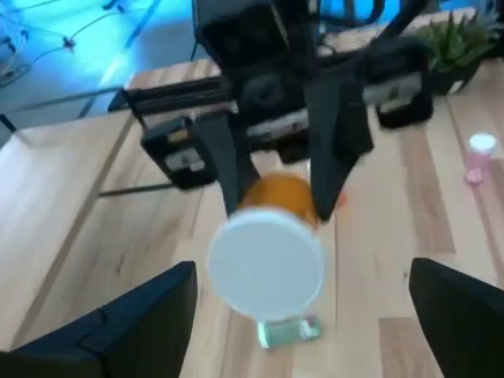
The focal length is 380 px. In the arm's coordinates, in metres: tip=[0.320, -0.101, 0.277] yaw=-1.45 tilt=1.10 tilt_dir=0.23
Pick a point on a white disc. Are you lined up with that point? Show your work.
White disc: at (267, 266)
Where the gripper would land if it went straight down: below the picture
Gap right in the picture: about -0.015 m
Gap up in the picture: about 0.020 m
Picture right, in the arm's axes = (cos(yaw), sin(yaw)) = (cos(-1.45), sin(-1.45)) = (0.121, -0.993)
Picture up, in the arm's axes = (-sin(yaw), cos(yaw)) = (0.993, 0.121)
Move = gap right * picture right + gap up * picture up = -0.015 * (0.121, -0.993) + 0.020 * (0.993, 0.121) = (0.018, 0.017) m
Goal = tip + move = (0.320, -0.101) + (0.018, 0.017) = (0.338, -0.084) m
Length of the move = sqrt(0.018^2 + 0.017^2) = 0.025 m
Lined up (within 0.02 m)? 0.025 >= 0.02, so no
